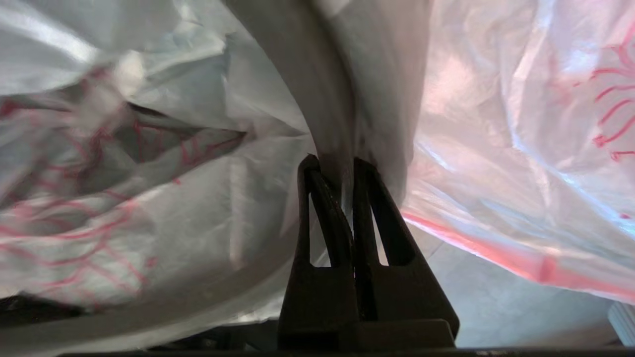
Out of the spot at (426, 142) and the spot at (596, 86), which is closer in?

spot at (596, 86)

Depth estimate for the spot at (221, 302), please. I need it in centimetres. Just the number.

18.7

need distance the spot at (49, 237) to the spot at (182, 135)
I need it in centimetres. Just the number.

10.3

